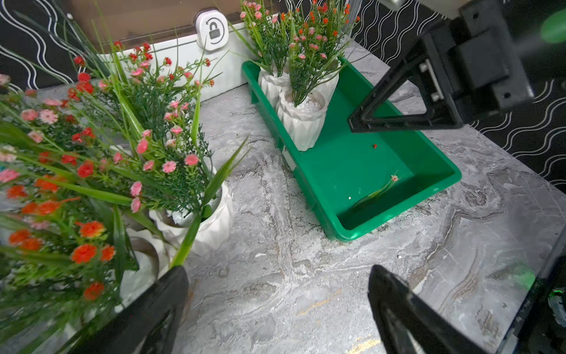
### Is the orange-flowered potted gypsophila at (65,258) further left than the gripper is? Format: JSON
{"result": true}

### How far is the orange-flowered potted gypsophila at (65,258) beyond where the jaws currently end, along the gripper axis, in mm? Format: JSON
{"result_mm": 19}

